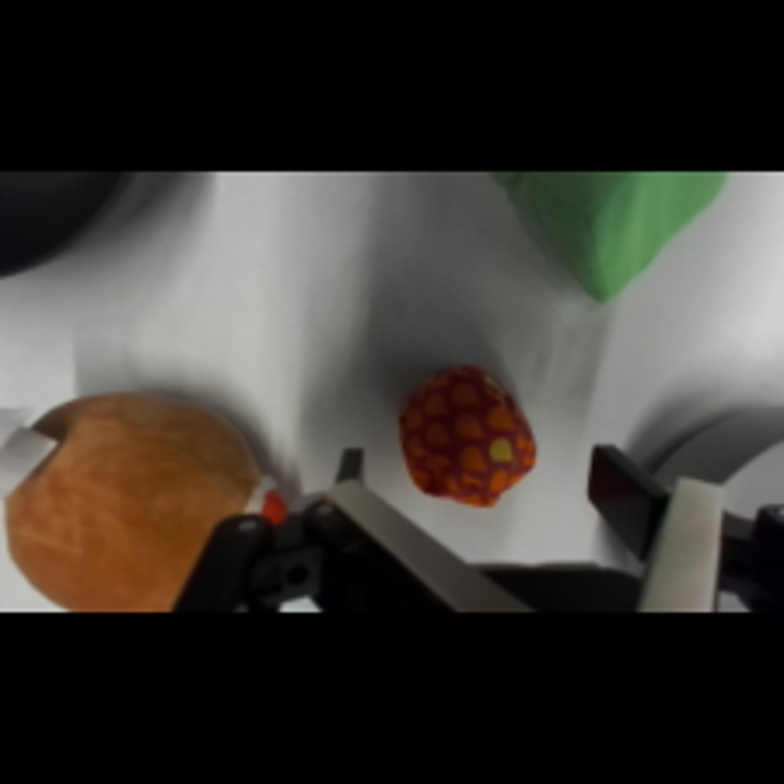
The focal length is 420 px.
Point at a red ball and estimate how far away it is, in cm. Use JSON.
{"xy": [467, 435], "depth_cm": 18.5}
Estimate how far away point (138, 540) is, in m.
0.17
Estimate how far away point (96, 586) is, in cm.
16.7
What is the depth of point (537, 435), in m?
0.24
